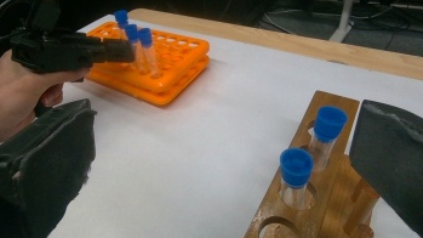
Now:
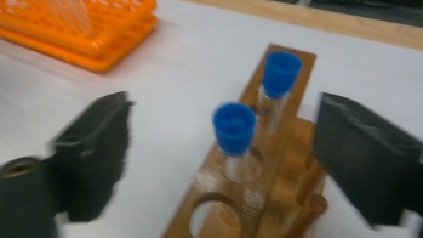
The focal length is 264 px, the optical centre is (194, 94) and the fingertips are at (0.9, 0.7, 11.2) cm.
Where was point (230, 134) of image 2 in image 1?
[294, 171]
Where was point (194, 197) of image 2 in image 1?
[261, 219]
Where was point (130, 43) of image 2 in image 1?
[187, 80]
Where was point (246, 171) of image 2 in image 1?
[302, 200]
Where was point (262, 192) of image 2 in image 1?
[316, 220]
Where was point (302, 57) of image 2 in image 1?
[347, 108]
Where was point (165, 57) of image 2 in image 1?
[217, 93]
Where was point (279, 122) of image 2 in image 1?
[328, 161]
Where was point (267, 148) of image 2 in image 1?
[318, 182]
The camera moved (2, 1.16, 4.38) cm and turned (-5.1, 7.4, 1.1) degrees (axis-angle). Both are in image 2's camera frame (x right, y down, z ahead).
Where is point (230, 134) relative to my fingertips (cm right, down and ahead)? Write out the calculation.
Same point in image 1: (294, 171)
Lens distortion: small
With the camera's turn undone = (294, 171) rotated by (5.1, -7.4, -1.1) degrees = (256, 142)
Shift in x = 256 - 230 = 26 px
Pixels from centre = 256 - 194 = 62 px
Depth = (focal length * move right - pixels from centre * move ahead) / shift = (264 * 2 - 62 * 4.38) / 26 = (528 - 271.56) / 26 = 256.44 / 26 = 9.9 cm
Right of the camera = (x - centre x) * depth / focal length = (230 - 194) * 9.9 / 264 = 1.4 cm
Down from the camera = (y - centre y) * depth / focal length = (134 - 94) * 9.9 / 264 = 1.5 cm
From the fingertips = (right, down, depth) - fingertips = (1.4, 1.5, 9.9) - (0.9, 0.7, 11.2) = (0.5, 0.8, -1.3) cm
Between the fingers? yes
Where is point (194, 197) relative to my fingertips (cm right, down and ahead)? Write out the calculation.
Same point in image 1: (261, 219)
Lens distortion: small
With the camera's turn undone = (261, 219) rotated by (5.1, -7.4, -1.1) degrees = (226, 188)
Shift in x = 226 - 194 = 32 px
Pixels from centre = 226 - 194 = 32 px
Depth = (focal length * move right - pixels from centre * move ahead) / shift = (264 * 2 - 32 * 4.38) / 32 = (528 - 140.16) / 32 = 387.84 / 32 = 12.1 cm
Right of the camera = (x - centre x) * depth / focal length = (194 - 194) * 12.1 / 264 = 0.0 cm
Down from the camera = (y - centre y) * depth / focal length = (197 - 94) * 12.1 / 264 = 4.7 cm
From the fingertips = (right, down, depth) - fingertips = (0.0, 4.7, 12.1) - (0.9, 0.7, 11.2) = (-0.9, 4.0, 0.9) cm
Between the fingers? no
